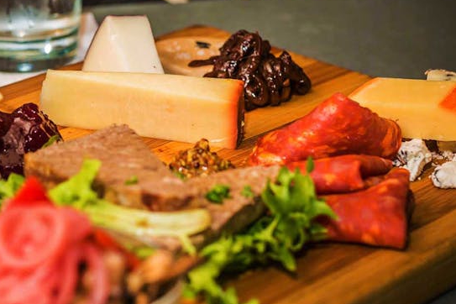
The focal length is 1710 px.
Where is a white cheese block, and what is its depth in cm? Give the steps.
Pixel: (149, 104)
Endpoints: (42, 92), (243, 114)
Apparent size = √((243 − 42)² + (114 − 92)²) = 202 px
True size ≈ 8.7 cm
Distance from the camera = focal length × true size / apparent size = 1710 × 8.7 / 202 = 73.6 cm
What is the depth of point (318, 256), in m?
0.631
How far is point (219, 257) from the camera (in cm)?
59.8
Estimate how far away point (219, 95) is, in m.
0.721
